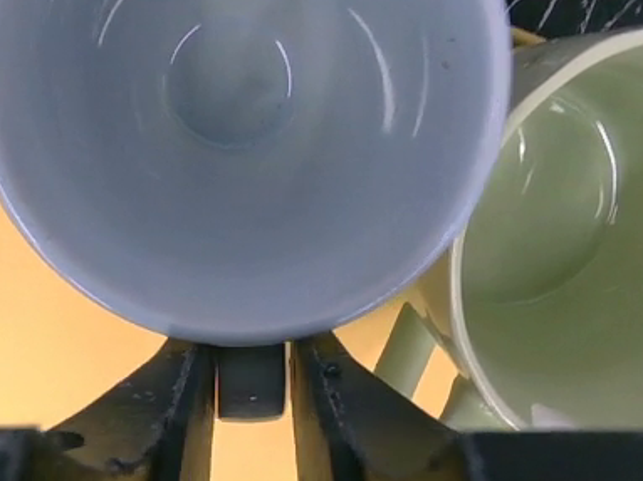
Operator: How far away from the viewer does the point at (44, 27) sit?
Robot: Approximately 104 mm
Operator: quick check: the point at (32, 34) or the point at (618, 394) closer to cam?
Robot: The point at (32, 34)
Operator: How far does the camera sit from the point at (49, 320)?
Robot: Approximately 201 mm
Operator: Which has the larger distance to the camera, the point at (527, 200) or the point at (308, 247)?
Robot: The point at (527, 200)
